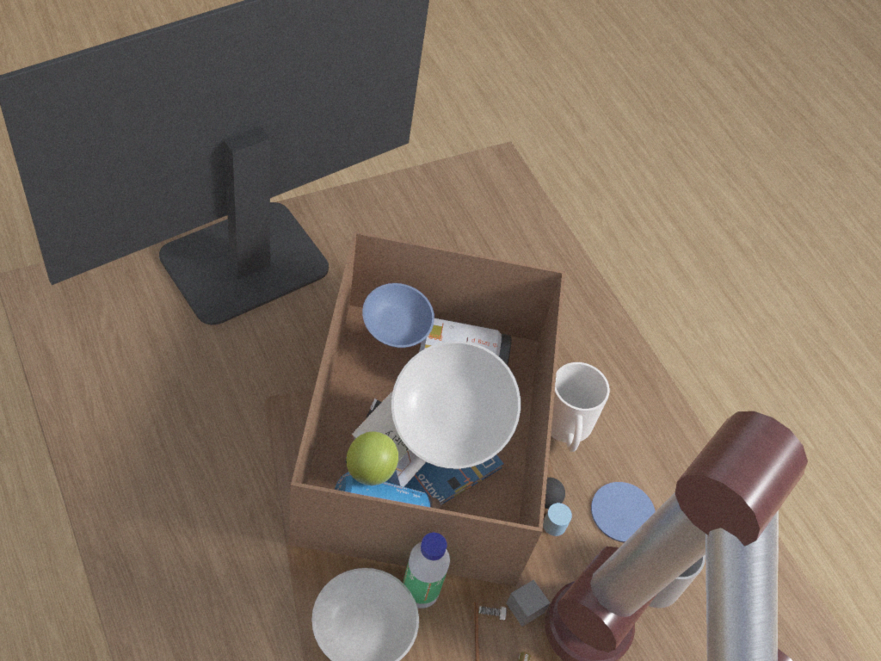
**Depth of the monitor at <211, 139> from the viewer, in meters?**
1.38

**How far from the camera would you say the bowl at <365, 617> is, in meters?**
1.33

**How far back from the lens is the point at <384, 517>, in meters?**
1.27

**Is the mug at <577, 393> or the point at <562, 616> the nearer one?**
point at <562, 616>

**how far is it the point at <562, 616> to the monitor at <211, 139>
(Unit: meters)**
0.75

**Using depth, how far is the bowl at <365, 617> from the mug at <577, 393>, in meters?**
0.45

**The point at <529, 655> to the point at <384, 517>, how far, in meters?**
0.26

